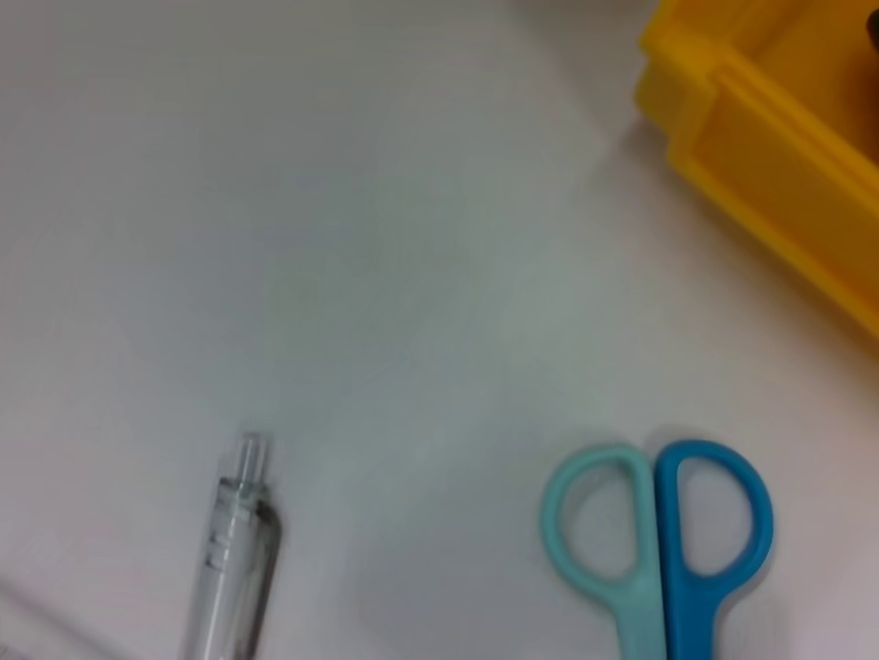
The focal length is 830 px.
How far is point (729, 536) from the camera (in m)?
0.19
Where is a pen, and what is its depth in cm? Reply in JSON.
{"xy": [238, 552], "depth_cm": 18.6}
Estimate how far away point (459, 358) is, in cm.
20.0
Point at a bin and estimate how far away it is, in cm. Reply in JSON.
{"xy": [771, 151], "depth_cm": 15.5}
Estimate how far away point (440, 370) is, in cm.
19.9
